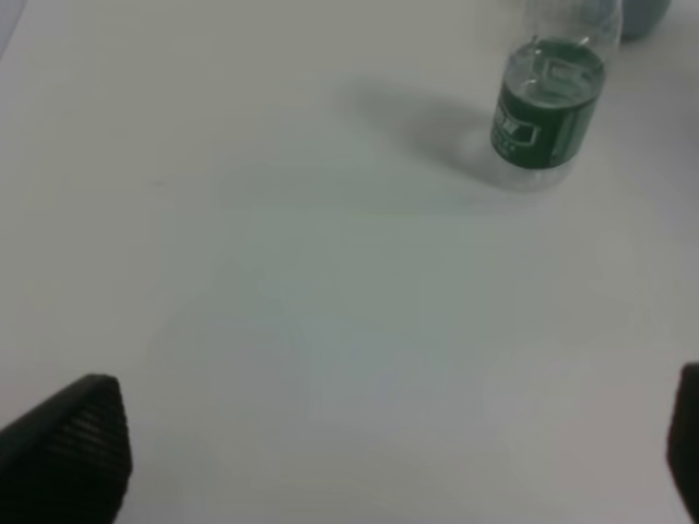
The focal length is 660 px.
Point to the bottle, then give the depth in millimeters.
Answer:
(548,109), 361 millimeters

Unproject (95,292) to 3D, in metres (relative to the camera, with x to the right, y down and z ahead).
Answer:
(-0.138, 0.019, 0.365)

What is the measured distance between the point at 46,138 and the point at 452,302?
29.2cm

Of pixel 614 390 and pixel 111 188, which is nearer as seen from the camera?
pixel 614 390

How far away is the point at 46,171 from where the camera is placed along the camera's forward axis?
0.43 m

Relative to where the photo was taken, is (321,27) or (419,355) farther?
(321,27)

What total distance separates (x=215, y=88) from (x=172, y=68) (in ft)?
0.14

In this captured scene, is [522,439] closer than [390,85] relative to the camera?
Yes

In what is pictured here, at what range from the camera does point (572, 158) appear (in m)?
0.41

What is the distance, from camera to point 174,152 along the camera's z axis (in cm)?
43.5

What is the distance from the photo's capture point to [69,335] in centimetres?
34.7

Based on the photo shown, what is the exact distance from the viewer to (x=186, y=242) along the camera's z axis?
0.39 meters

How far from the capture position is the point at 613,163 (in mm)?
417

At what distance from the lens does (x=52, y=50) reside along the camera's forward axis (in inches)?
20.09

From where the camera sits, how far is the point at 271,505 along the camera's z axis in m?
0.29

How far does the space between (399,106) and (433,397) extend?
0.22m

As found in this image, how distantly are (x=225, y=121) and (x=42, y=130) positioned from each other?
0.404ft

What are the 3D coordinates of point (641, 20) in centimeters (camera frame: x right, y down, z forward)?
(21.1, -17.1, 48.3)
